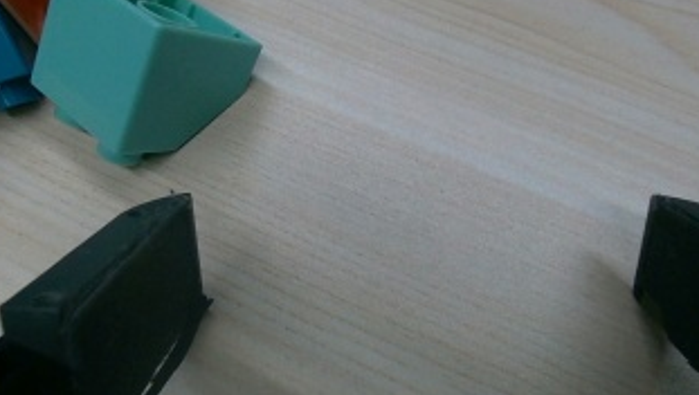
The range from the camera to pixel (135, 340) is 0.066 metres.
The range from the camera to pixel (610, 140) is 0.113 metres.
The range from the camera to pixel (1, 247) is 0.108 metres.
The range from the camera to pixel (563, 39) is 0.128 metres.
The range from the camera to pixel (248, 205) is 0.110 metres.
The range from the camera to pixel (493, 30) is 0.130 metres.
